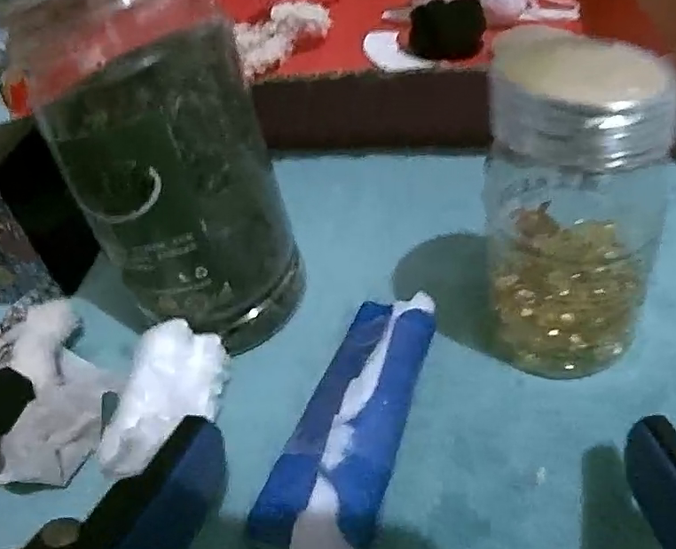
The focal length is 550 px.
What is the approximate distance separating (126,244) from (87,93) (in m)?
0.042

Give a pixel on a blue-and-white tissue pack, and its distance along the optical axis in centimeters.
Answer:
(345, 438), 11.8 centimeters

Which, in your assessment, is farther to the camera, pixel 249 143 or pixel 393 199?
pixel 393 199

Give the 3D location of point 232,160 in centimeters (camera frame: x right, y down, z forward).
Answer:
(-2.7, -2.8, 13.3)

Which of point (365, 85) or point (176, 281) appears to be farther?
point (365, 85)

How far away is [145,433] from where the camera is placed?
122mm

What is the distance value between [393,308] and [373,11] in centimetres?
29.1

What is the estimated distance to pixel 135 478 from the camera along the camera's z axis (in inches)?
3.42

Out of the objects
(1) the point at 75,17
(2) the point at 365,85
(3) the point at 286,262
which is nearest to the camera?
(1) the point at 75,17

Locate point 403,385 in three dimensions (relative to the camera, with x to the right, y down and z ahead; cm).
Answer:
(1.6, 2.7, 13.0)

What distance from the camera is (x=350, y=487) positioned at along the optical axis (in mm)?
109

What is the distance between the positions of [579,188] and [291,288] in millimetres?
95

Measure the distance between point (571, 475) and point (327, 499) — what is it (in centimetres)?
5.7

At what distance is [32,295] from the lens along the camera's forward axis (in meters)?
0.204

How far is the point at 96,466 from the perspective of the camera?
0.471 ft

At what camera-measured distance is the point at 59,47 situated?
0.322ft

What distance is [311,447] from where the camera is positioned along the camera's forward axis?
0.394 feet

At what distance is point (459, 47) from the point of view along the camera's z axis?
0.266 metres
